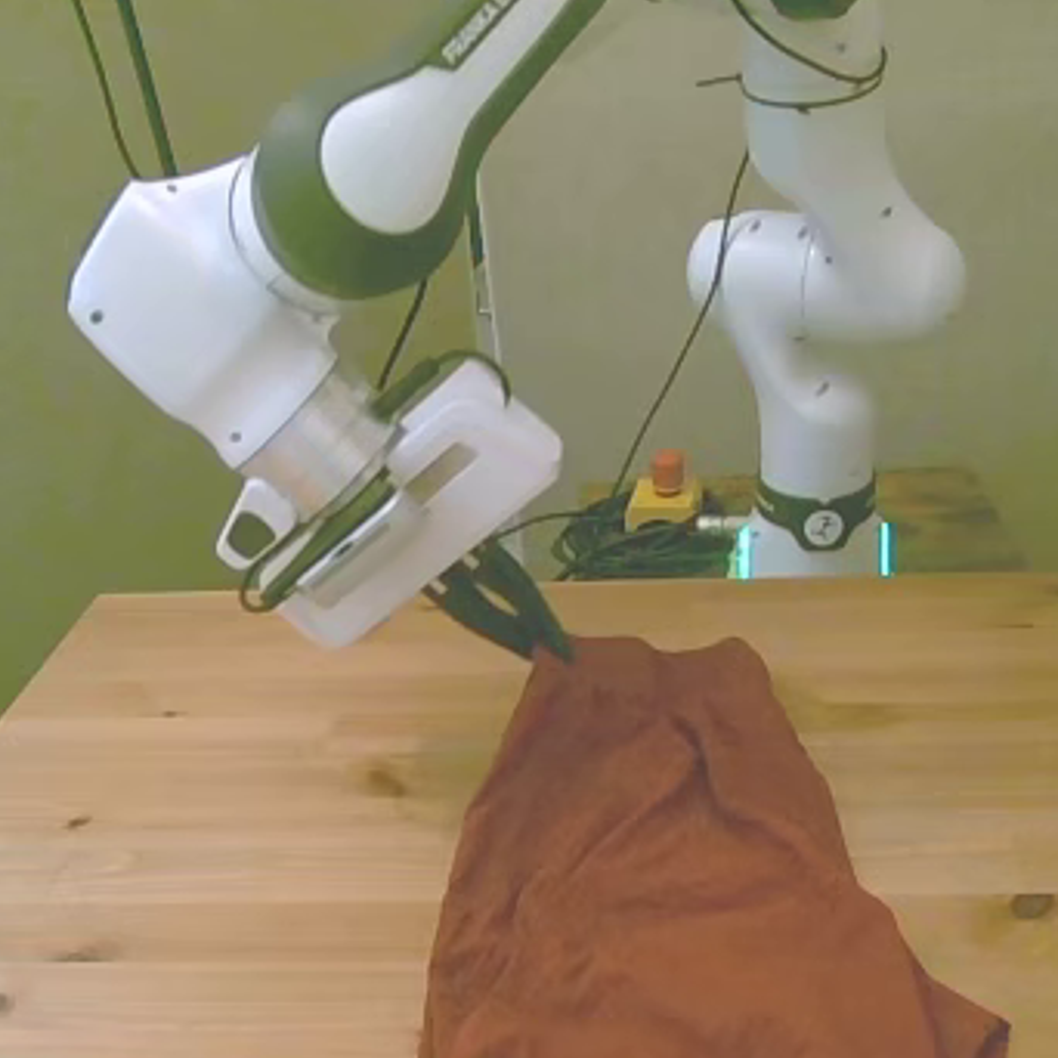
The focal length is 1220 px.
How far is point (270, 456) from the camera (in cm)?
65.0
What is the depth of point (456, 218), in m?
0.600
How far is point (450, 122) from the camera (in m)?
0.592
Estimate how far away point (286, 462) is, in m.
0.652
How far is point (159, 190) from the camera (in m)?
0.623
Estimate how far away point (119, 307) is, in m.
0.605
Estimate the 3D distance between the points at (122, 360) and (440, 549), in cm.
19.3
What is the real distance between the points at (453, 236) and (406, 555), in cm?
19.0
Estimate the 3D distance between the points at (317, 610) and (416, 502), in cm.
10.3
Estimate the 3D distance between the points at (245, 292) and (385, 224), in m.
0.105
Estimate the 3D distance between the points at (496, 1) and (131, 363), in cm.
25.7
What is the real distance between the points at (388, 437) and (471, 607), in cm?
12.1
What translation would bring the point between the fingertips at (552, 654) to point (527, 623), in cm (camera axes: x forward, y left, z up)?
-2.8, 1.3, 1.9
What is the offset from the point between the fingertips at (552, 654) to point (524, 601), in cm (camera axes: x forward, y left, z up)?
-3.1, 1.5, 3.2
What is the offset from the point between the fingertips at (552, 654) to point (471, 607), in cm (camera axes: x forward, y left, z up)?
-3.3, 4.7, 2.8
